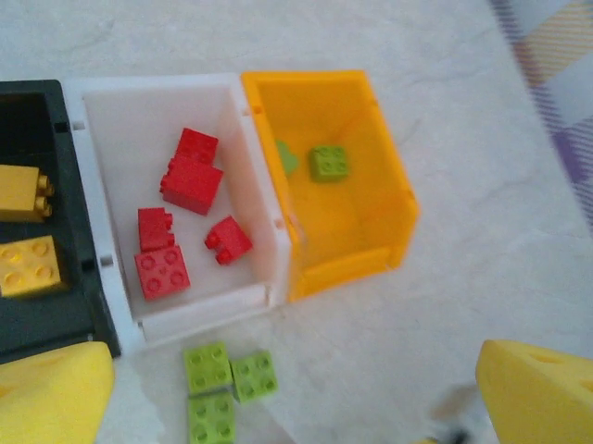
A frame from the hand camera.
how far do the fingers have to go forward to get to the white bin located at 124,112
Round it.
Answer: 8 inches
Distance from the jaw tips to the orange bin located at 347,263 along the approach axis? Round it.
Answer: 8 inches
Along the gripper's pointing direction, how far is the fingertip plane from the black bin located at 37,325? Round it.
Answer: 5 inches
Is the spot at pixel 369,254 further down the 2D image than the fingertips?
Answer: No
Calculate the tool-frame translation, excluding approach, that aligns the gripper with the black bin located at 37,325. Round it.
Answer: Left 7 inches and down 4 inches
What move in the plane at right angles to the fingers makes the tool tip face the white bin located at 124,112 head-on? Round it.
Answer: Left 5 inches and up 1 inch
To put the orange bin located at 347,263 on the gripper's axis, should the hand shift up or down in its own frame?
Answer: Down
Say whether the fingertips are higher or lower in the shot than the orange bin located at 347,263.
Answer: Lower
